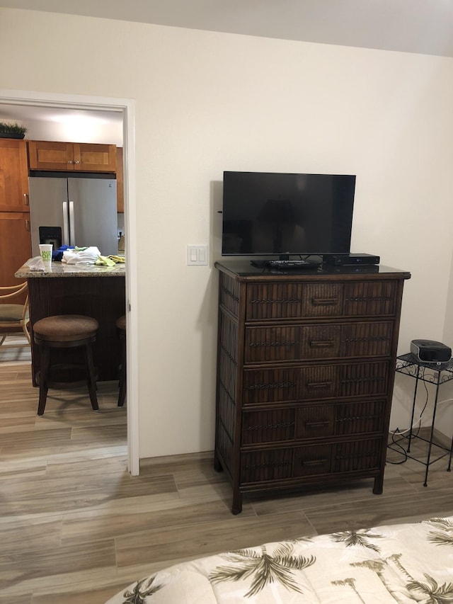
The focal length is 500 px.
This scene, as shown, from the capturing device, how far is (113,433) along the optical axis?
335 centimetres

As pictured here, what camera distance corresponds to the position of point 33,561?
2.16m

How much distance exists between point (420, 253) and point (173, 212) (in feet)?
5.10

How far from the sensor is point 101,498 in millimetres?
2615

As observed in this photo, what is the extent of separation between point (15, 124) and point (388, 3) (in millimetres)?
4682

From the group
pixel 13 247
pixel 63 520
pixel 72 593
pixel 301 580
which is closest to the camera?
pixel 301 580

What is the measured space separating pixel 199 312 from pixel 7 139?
3.92m

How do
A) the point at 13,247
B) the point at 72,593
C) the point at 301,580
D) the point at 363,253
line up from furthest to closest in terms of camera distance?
the point at 13,247
the point at 363,253
the point at 72,593
the point at 301,580

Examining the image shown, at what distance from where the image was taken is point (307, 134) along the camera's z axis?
109 inches

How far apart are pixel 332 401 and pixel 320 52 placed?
1841 mm

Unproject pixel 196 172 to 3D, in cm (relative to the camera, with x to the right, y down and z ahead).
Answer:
(-16, -69, 267)

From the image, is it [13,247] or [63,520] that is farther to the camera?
[13,247]

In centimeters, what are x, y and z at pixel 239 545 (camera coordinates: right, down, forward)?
(6, 111, 229)

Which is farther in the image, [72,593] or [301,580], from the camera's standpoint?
[72,593]

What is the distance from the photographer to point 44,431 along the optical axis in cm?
335

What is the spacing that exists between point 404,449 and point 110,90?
2721 mm

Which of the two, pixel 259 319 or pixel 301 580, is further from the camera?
pixel 259 319

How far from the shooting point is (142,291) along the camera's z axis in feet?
8.93

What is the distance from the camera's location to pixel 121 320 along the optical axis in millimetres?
3723

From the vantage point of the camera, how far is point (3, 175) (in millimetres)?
5523

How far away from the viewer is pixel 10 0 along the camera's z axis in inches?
85.8

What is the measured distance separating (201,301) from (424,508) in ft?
5.24

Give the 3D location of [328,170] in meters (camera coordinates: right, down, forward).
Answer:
(0.58, -0.75, 2.85)
